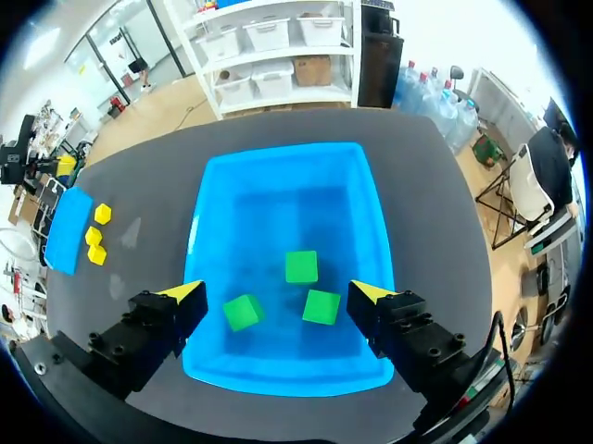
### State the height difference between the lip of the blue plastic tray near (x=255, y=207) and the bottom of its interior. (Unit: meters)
0.07

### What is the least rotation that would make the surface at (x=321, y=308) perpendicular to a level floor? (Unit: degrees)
88

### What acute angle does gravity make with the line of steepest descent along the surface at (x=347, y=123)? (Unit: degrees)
90

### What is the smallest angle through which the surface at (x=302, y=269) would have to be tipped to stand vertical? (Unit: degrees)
90

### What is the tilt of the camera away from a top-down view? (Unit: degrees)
24

